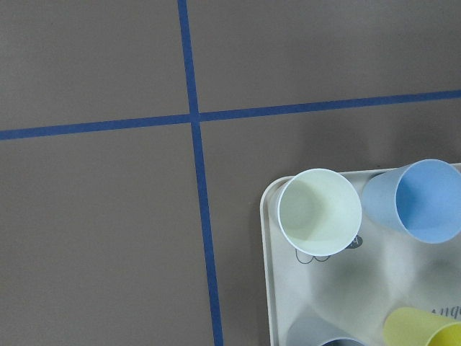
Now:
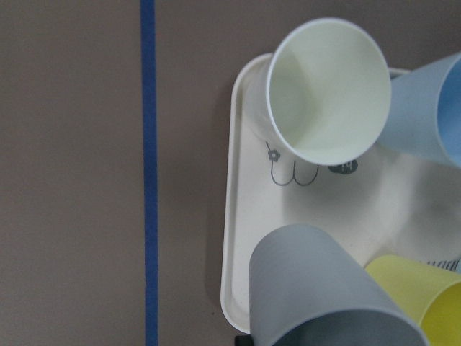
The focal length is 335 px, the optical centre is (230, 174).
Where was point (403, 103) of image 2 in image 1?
[379, 198]
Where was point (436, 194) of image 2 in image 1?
[434, 253]
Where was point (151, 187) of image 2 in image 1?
[214, 278]
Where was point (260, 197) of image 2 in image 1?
[292, 275]
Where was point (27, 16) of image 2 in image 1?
[128, 183]
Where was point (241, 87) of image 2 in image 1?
[266, 200]
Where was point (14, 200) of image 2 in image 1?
[129, 298]
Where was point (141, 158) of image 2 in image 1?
[205, 259]
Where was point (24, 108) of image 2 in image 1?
[131, 238]
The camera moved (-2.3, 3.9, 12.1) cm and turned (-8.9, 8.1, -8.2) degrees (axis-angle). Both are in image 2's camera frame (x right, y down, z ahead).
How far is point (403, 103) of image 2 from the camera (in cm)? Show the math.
Same point in image 1: (379, 198)
Lens distortion: small
Without the rotation = (379, 198) rotated by (8.9, -8.1, 8.2) degrees = (324, 163)
Disparity in x = 324 - 403 = -79 px
Pixels from centre = 324 - 230 = 94 px
Depth = (focal length * move right - pixels from centre * move ahead) / disparity = (335 * (-2.3) - 94 * 12.1) / (-79) = (-770.5 - 1137.4) / (-79) = -1907.9 / (-79) = 24.2 cm
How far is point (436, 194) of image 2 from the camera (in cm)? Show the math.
Same point in image 1: (434, 253)
Lens distortion: small
Without the rotation = (434, 253) rotated by (8.9, -8.1, 8.2) degrees = (361, 218)
Disparity in x = 361 - 436 = -75 px
Pixels from centre = 361 - 230 = 131 px
Depth = (focal length * move right - pixels from centre * move ahead) / disparity = (335 * (-2.3) - 131 * 12.1) / (-75) = (-770.5 - 1585.1) / (-75) = -2355.6 / (-75) = 31.4 cm
